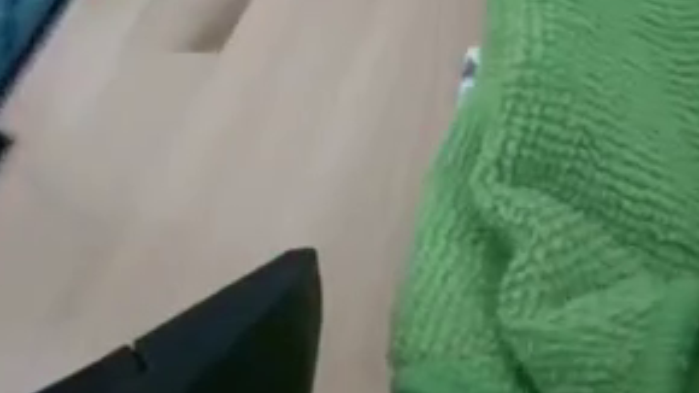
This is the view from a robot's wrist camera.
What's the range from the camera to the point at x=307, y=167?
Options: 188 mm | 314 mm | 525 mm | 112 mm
188 mm
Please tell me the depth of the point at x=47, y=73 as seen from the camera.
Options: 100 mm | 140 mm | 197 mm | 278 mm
278 mm
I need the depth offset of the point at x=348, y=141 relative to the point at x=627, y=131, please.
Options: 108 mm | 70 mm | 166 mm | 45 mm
70 mm
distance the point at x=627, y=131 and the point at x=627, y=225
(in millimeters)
15 mm
